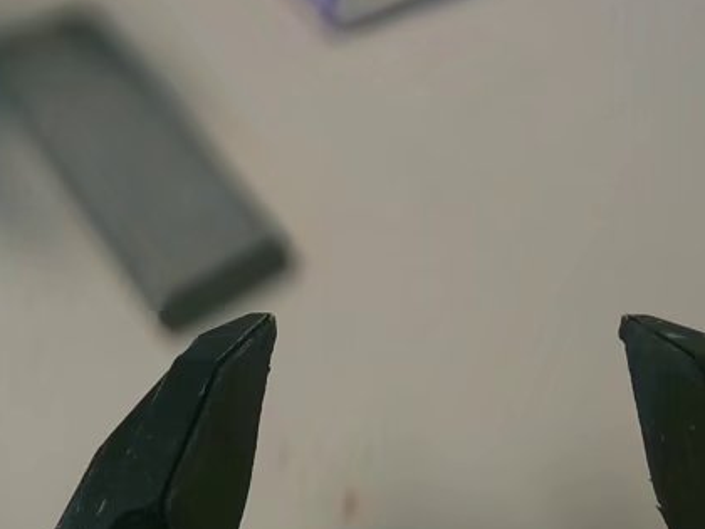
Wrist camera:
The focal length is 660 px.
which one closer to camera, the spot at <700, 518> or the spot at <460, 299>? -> the spot at <700, 518>
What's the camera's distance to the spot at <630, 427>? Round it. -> 25 cm
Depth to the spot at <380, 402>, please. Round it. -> 25 cm
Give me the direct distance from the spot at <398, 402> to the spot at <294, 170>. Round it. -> 12 cm
